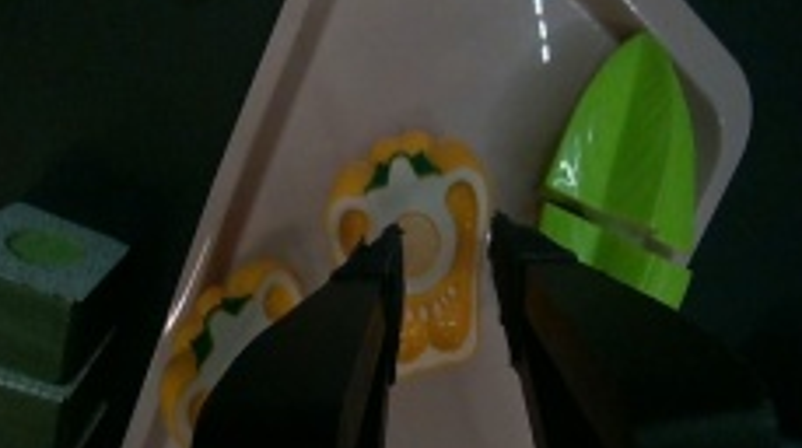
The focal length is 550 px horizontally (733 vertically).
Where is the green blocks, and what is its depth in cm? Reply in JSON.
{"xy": [43, 334], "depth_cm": 15.1}
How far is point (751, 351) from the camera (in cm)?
21.5
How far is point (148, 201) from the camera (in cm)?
18.4
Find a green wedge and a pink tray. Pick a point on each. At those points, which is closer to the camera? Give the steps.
Green wedge: pixel (628, 173), depth ≈ 16.2 cm
Pink tray: pixel (460, 19), depth ≈ 18.3 cm
Compare the depths: 16.2 < 18.3
Closer: green wedge
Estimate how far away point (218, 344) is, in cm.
16.3
